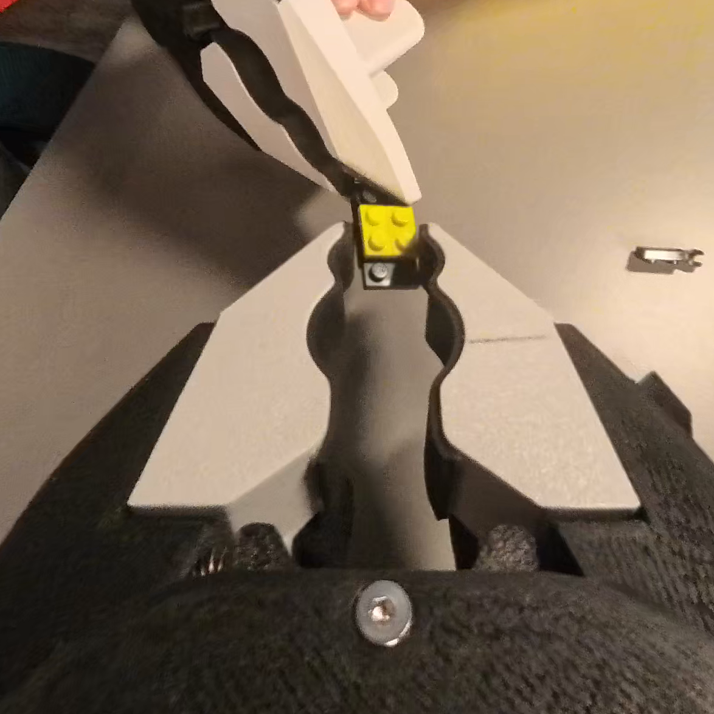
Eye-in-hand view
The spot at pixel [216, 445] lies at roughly 0.077 metres from the camera.
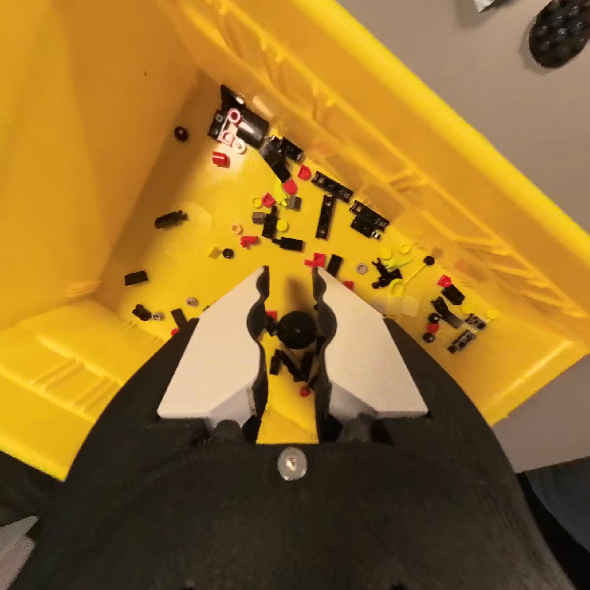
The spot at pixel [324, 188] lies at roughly 0.163 metres from the camera.
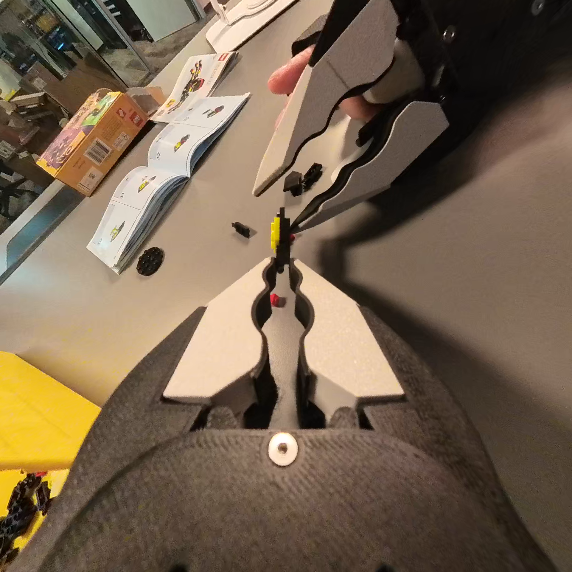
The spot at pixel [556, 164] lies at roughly 0.135 metres from the camera.
